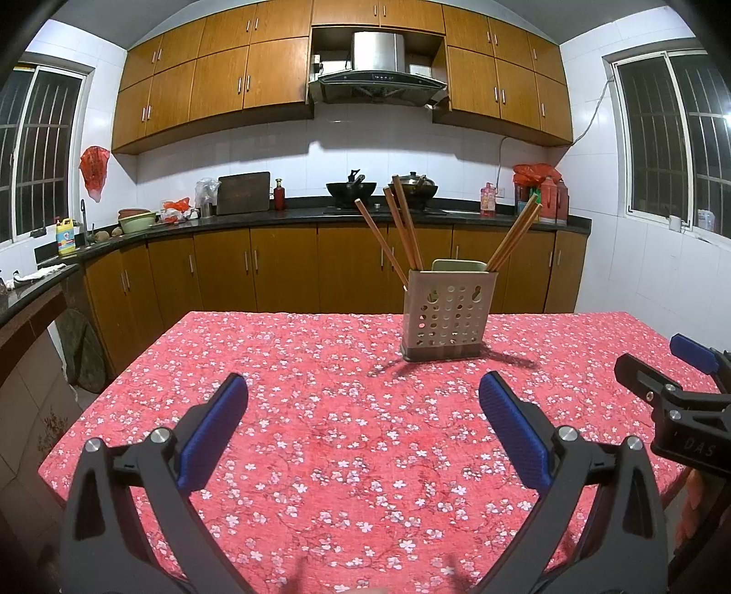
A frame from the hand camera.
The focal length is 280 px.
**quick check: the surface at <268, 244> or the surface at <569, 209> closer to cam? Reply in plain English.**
That's the surface at <268, 244>.

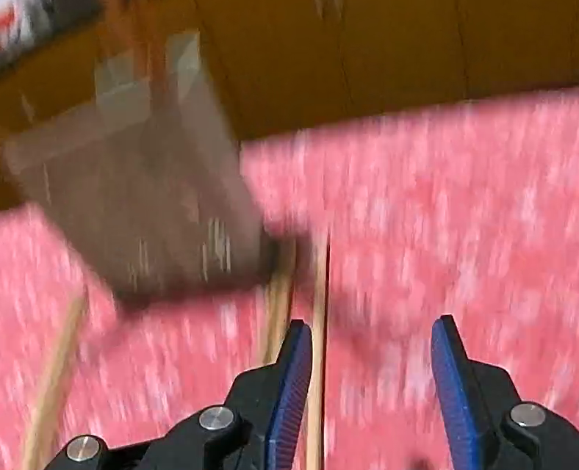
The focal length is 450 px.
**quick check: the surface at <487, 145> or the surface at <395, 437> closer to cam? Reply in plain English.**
That's the surface at <395, 437>.

